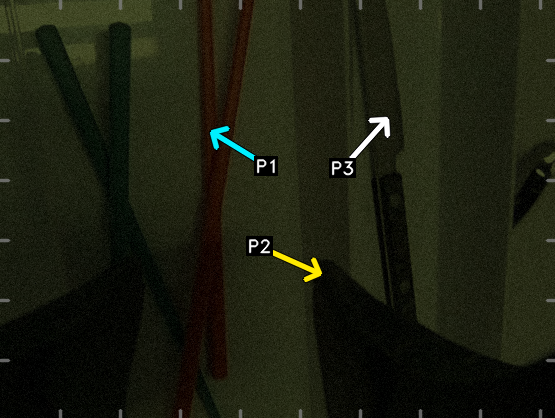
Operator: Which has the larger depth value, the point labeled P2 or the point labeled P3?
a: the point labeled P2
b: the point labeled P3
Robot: b: the point labeled P3
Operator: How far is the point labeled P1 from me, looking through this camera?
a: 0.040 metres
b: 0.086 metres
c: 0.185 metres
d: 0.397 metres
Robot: c: 0.185 metres
